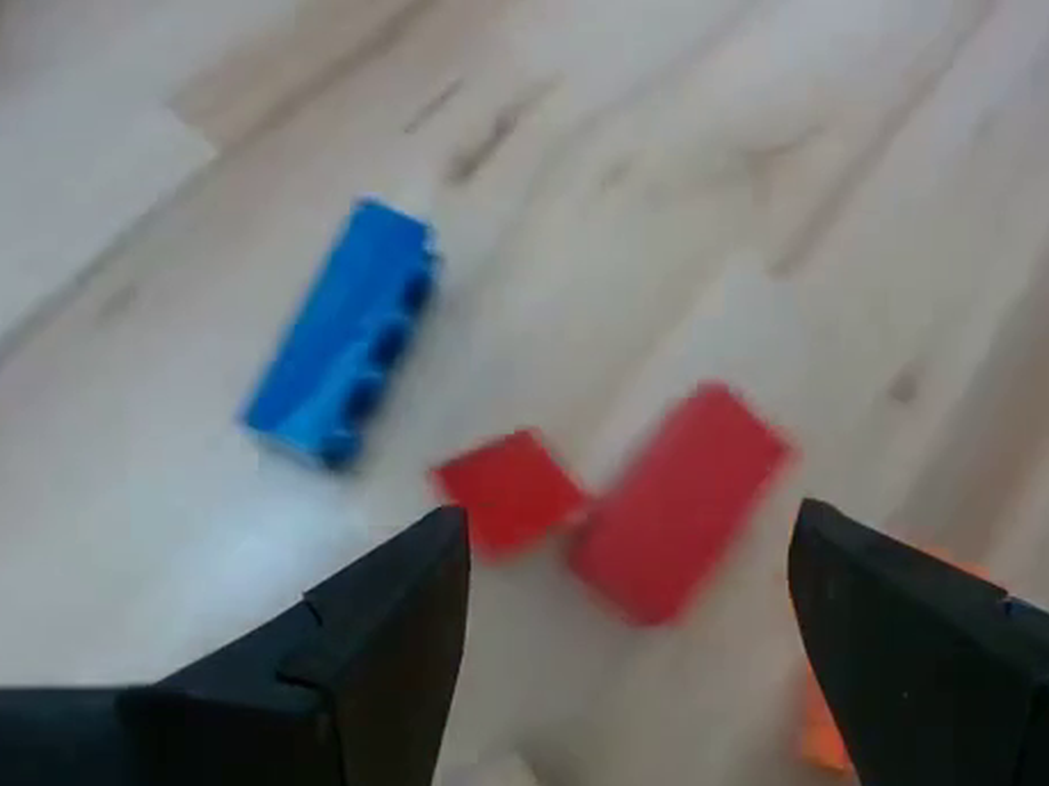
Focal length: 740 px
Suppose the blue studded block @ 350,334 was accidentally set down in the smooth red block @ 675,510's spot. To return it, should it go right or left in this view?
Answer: Left.
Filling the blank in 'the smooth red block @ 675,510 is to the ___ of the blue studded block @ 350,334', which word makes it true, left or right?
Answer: Right.
